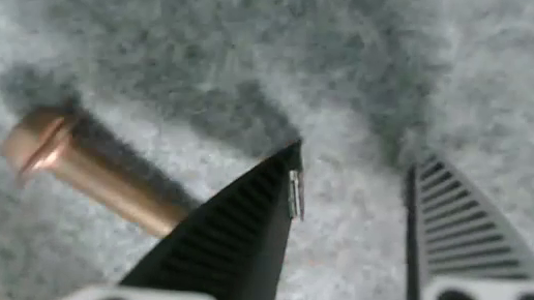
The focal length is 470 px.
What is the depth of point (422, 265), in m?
0.092
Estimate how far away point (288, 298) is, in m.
0.141
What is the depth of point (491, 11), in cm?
11.1
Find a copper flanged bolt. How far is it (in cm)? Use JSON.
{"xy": [41, 142], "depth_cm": 11.3}
